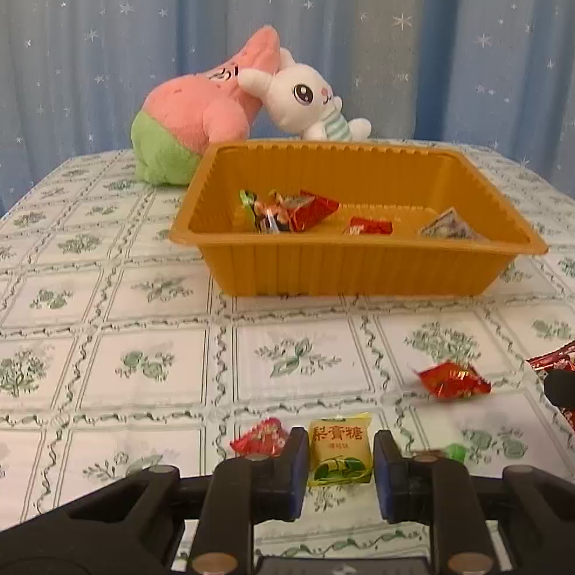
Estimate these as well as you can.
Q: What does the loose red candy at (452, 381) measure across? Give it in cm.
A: 2.3 centimetres
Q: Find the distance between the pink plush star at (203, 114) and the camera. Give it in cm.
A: 42.3 centimetres
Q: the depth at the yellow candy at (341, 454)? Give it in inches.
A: 5.4 inches
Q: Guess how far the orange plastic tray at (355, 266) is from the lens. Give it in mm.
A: 304 millimetres
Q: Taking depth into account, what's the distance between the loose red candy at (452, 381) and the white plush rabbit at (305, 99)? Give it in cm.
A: 40.3 centimetres
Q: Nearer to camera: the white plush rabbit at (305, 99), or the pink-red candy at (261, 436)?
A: The pink-red candy
